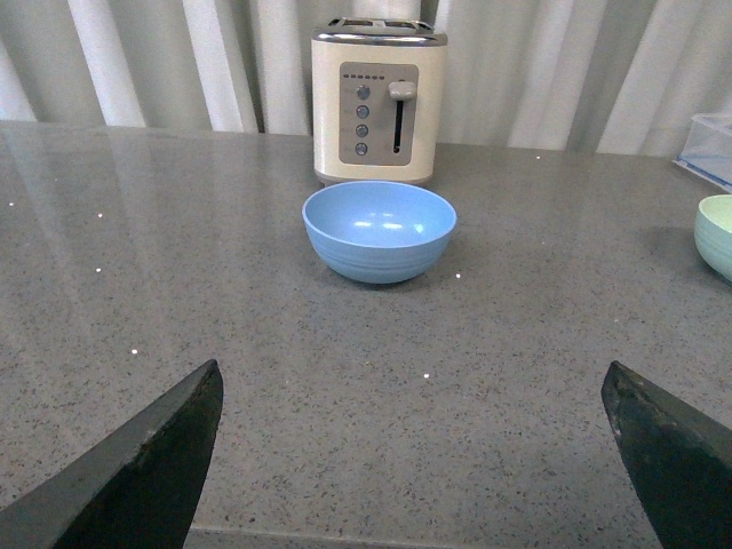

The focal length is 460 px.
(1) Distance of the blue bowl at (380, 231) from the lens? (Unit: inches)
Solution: 17.8
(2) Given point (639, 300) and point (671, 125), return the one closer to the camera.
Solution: point (639, 300)
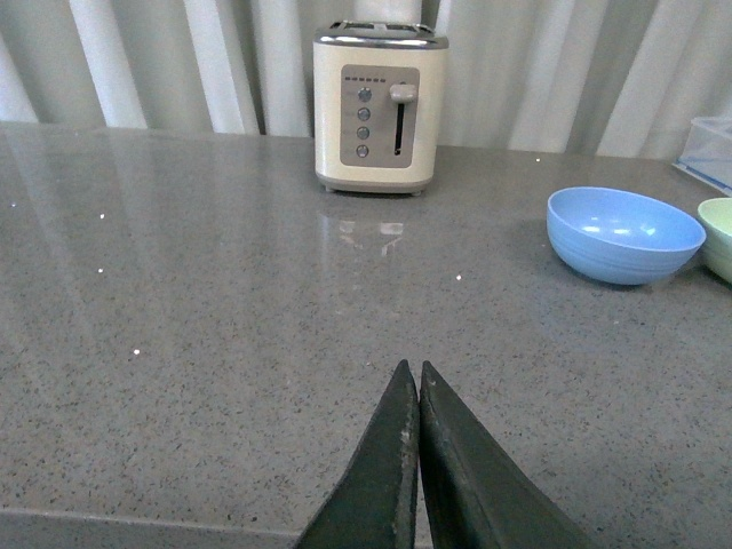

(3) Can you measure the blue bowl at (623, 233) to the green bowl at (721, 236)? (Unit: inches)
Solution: 3.1
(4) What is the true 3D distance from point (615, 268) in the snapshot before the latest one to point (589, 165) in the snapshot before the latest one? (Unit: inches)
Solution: 13.8
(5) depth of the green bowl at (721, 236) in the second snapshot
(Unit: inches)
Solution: 16.0
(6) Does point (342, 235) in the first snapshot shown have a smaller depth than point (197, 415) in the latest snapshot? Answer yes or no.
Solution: No
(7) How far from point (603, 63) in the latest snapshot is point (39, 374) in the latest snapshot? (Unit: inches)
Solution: 33.2
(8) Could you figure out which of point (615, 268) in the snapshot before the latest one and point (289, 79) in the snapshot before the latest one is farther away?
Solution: point (289, 79) in the snapshot before the latest one
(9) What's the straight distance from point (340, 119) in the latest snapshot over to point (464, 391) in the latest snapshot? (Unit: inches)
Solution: 13.5
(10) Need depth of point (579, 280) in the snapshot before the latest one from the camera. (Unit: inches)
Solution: 16.5
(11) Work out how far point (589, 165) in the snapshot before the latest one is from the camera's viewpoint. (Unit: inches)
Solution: 28.5
